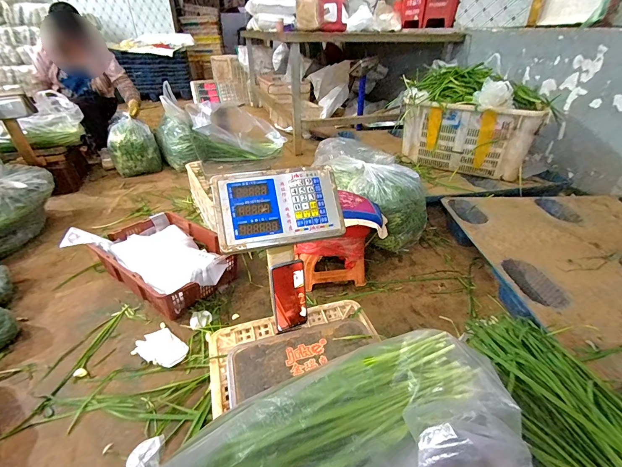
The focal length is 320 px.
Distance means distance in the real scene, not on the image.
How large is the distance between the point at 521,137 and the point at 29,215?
2.084 metres

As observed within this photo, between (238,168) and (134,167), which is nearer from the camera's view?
(238,168)

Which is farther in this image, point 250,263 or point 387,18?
point 387,18

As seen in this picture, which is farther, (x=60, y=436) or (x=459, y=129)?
(x=459, y=129)

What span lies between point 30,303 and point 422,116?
5.675ft

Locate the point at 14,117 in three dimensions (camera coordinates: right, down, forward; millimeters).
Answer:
(-1392, -542, 1500)

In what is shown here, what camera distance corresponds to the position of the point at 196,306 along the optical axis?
1.053 metres

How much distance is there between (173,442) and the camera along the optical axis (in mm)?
726

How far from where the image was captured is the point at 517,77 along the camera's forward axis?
1.766m

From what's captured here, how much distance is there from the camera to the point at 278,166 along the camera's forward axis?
81.83 inches

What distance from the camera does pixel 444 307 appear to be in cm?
105.0

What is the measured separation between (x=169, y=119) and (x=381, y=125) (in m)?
1.380

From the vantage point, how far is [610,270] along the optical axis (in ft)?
3.265

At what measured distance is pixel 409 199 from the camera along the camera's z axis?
45.40 inches

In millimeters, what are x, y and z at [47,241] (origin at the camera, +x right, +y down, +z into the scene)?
(-1134, 33, 1376)

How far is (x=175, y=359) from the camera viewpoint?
2.915ft

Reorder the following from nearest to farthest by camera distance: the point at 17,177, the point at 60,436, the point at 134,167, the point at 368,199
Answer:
1. the point at 60,436
2. the point at 368,199
3. the point at 17,177
4. the point at 134,167

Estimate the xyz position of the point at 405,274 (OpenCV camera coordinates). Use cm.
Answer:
(34.9, 15.2, 118.6)

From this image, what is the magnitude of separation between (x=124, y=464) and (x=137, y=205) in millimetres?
1227

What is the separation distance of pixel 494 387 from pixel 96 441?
836 millimetres

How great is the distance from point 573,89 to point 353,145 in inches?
41.32

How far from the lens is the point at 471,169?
5.019ft

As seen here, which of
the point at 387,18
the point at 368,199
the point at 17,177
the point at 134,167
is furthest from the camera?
the point at 387,18
